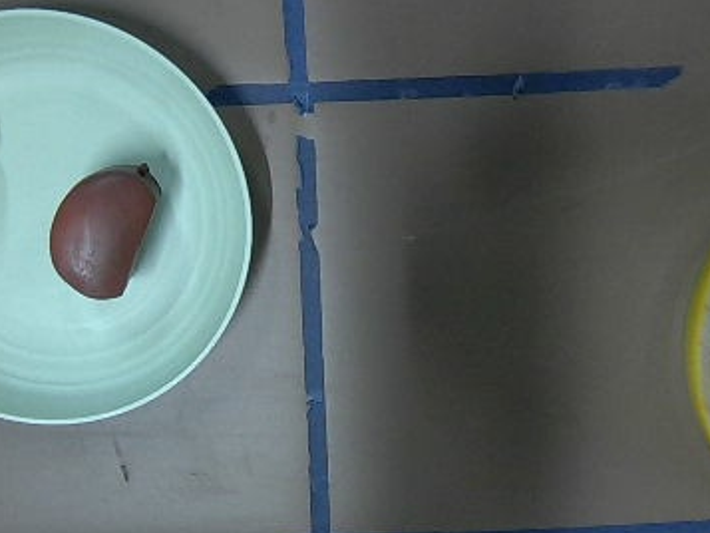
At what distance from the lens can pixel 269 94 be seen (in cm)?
45.1

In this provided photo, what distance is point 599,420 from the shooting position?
1.595 ft

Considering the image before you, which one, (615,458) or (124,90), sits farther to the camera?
(615,458)

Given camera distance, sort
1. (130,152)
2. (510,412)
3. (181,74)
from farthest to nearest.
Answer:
(510,412) → (130,152) → (181,74)

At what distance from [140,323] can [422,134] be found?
0.171 meters

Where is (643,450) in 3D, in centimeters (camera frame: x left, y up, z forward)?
(-15.2, -9.7, 49.0)

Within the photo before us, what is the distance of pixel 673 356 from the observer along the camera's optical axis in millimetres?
480

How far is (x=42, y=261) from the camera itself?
18.15 inches

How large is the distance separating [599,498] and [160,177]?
0.933ft

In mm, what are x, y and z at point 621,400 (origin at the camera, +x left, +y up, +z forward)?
(-139, -70, 484)

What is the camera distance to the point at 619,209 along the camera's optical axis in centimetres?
46.4

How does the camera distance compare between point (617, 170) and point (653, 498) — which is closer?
point (617, 170)

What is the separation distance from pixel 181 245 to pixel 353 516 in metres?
0.171

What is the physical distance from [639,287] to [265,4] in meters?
0.234

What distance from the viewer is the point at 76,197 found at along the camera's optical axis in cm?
41.8

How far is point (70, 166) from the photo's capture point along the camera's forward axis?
45.2cm

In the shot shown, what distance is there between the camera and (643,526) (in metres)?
0.498

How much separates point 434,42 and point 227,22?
101 mm

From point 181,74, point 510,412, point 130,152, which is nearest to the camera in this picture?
point 181,74

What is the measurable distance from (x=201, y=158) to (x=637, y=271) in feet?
0.742

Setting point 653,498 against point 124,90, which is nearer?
point 124,90

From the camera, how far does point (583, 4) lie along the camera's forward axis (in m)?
0.444

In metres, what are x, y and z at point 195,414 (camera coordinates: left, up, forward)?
(0.083, -0.078, 0.483)
